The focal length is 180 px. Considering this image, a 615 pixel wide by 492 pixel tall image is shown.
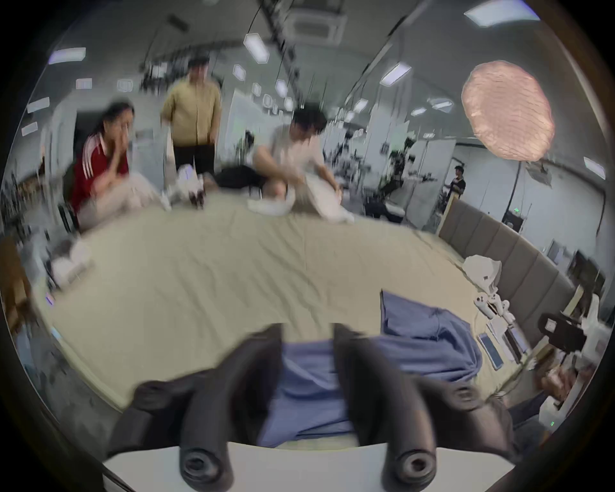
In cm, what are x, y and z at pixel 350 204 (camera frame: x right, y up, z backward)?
(84.5, 80.6, -344.8)

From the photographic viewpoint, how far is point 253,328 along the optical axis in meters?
0.324

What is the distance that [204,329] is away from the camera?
0.953 ft

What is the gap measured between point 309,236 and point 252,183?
1.024 m

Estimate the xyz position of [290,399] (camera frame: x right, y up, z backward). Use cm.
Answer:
(-2.6, -24.4, -22.1)

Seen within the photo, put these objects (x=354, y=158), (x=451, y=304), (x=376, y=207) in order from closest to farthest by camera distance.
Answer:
(x=451, y=304) → (x=376, y=207) → (x=354, y=158)

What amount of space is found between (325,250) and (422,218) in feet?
9.838

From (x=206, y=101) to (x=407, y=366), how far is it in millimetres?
1984

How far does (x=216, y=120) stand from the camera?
1213mm

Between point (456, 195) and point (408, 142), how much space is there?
1872 millimetres

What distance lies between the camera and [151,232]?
0.517 m

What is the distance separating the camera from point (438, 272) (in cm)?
70.7

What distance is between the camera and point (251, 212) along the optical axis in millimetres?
845

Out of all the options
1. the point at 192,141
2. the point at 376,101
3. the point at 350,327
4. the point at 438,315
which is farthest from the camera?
the point at 376,101

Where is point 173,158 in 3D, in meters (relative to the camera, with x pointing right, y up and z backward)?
(-1.121, 0.729, -1.135)

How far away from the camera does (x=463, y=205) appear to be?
0.967 metres

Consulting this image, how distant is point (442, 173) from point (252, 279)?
322.1cm

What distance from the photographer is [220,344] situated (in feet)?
0.904

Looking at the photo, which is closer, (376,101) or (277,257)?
(277,257)

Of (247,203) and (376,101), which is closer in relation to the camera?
(247,203)

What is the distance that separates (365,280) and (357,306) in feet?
0.417

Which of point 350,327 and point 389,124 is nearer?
point 350,327

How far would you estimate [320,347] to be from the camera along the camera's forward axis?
313 millimetres
